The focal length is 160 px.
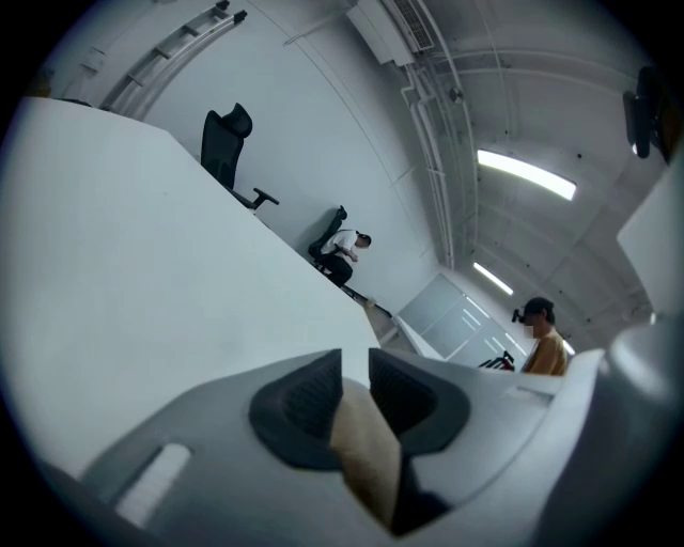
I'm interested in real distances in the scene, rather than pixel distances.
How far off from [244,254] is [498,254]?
490.6cm

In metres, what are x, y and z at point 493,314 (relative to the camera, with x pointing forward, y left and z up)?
(3.513, -3.976, -1.237)

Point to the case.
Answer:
(363,454)

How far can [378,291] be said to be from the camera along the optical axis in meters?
4.094

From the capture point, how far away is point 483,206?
9.311 feet

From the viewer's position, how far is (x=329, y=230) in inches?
84.64

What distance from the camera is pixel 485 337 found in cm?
337.7

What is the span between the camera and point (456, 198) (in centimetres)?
299.5

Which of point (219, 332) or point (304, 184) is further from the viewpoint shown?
point (304, 184)

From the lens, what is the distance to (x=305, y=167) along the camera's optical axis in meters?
1.791

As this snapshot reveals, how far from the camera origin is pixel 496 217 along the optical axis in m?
2.706

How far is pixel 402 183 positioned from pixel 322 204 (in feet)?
4.896

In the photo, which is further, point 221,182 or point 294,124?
point 294,124

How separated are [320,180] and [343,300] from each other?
2.055 meters

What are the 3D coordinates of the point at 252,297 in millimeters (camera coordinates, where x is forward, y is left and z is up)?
(179, 119, -34)

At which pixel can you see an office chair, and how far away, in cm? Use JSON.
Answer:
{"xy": [224, 149], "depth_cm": 75.7}

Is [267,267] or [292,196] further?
[292,196]

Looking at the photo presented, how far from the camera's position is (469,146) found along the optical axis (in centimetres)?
190.1

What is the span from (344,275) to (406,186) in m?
1.978
